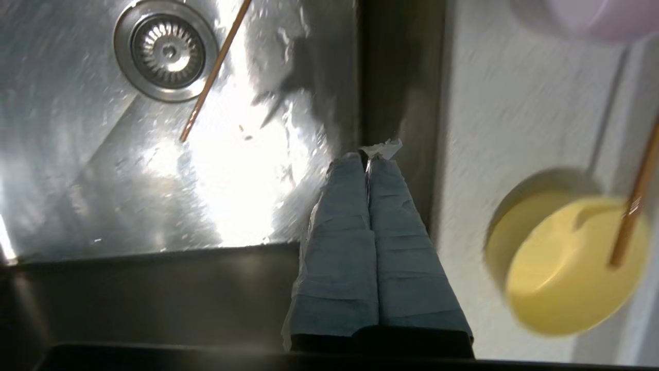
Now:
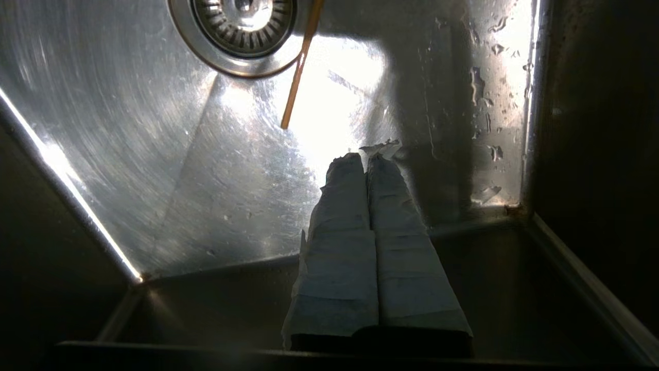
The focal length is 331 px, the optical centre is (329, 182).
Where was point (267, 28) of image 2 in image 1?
[183, 71]
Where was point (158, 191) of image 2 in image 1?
[62, 177]
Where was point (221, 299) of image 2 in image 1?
[94, 281]
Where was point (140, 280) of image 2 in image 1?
[12, 262]
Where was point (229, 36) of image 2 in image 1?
[154, 71]
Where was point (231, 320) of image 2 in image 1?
[98, 295]
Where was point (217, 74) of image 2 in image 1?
[139, 94]
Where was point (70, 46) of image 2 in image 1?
[23, 51]
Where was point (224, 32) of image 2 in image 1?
[151, 67]
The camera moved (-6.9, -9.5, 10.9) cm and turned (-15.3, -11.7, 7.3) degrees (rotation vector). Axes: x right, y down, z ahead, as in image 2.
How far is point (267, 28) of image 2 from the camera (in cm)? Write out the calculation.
Same point in image 1: (183, 71)
Lens distortion: small
Without the rotation = (183, 71) rotated by (15.3, 11.7, -7.3) degrees = (226, -9)
Shift in x = 226 - 267 = -41 px
Pixels from centre = 226 - 329 = -103 px
Depth = (focal length * move right - pixels from centre * move ahead) / shift = (331 * (-6.9) - (-103) * 10.9) / (-41) = (-2283.9 - (-1122.7)) / (-41) = -1161.2 / (-41) = 28.3 cm
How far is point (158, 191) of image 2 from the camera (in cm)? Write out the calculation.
Same point in image 1: (62, 177)
Lens distortion: small
Without the rotation = (62, 177) rotated by (15.3, 11.7, -7.3) degrees = (150, 120)
Shift in y = 120 - 191 = -71 px
Pixels from centre = 120 - 182 = -62 px
Depth = (focal length * move down - pixels from centre * move ahead) / shift = (331 * (-9.5) - (-62) * 10.9) / (-71) = (-3144.5 - (-675.8)) / (-71) = -2468.7 / (-71) = 34.8 cm
